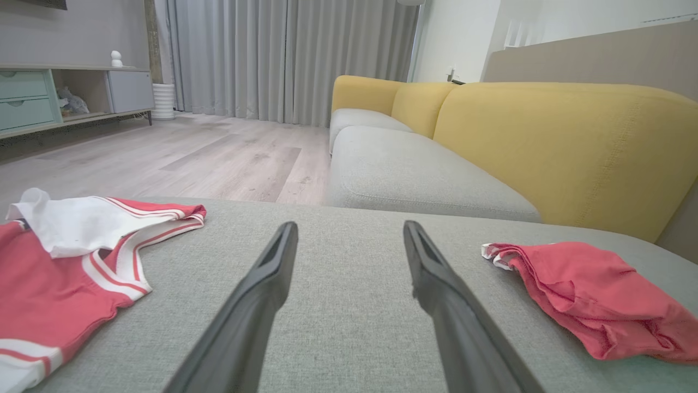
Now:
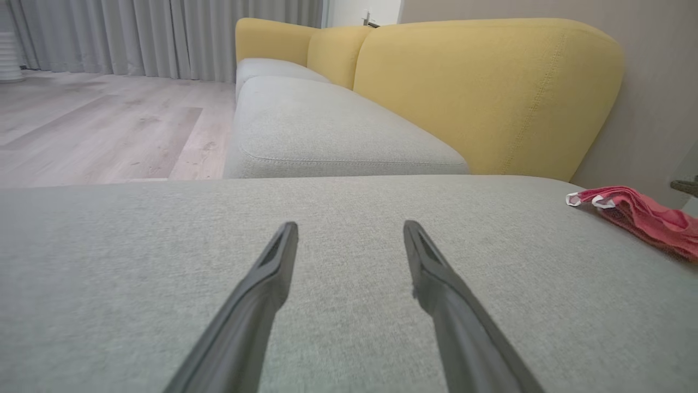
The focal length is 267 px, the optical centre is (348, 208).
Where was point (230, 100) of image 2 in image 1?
[323, 142]
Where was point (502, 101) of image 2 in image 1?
[577, 158]
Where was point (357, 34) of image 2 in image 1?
[441, 90]
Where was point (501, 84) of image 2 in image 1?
[576, 143]
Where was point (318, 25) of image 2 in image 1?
[404, 79]
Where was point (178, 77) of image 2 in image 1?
[283, 122]
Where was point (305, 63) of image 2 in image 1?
[390, 113]
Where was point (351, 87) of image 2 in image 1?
[431, 136]
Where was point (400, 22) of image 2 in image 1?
[483, 79]
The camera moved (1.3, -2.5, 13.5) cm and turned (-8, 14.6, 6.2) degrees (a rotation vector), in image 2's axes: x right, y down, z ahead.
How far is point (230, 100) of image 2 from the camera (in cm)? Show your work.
In image 1: (323, 142)
Lens distortion: small
With the camera's turn undone = (323, 142) rotated by (8, -14.6, -6.2) degrees = (238, 102)
Disparity in x = 238 - 230 = 8 px, too small to triangulate
Depth ≈ 231.5 cm
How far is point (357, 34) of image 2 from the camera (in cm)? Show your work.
In image 1: (441, 90)
Lens distortion: small
With the camera's turn undone = (441, 90) rotated by (8, -14.6, -6.2) degrees = (358, 43)
Disparity in y = 43 - 34 = 9 px, too small to triangulate
Depth ≈ 147.0 cm
